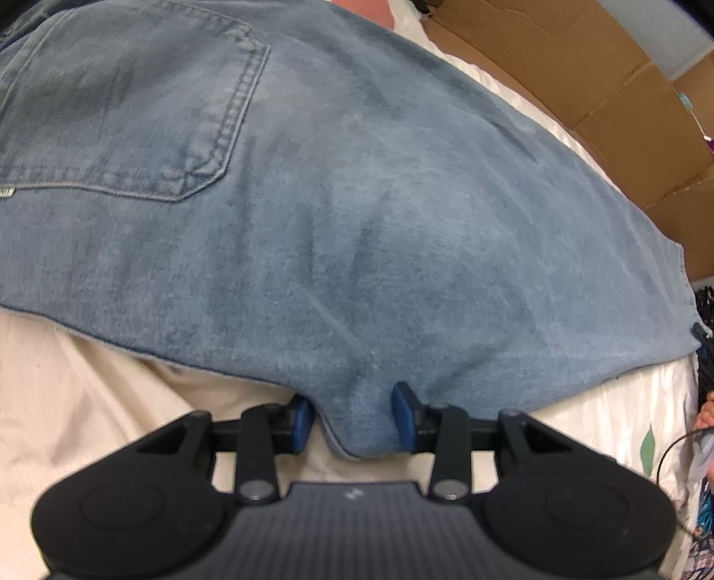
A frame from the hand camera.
- What's the distance from my viewpoint to the cream bed sheet near <89, 393> (m)? Format: JSON
- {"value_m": 0.102}
- What depth would a depth sensor at the camera report for point <607, 252> (m)? Format: JSON
- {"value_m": 0.256}
- Point <560, 163> or point <74, 259>: which one is farther away from the camera? Format: JSON
- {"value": "point <560, 163>"}
- Point <183, 136> — depth (m)? Format: JSON
- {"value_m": 0.122}
- If I'm looking through this camera, how far away is point <139, 245> (m)? Format: JSON
- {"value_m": 0.112}
- the camera and point <416, 225> more than 0.13 m apart? Format: JSON
- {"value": true}
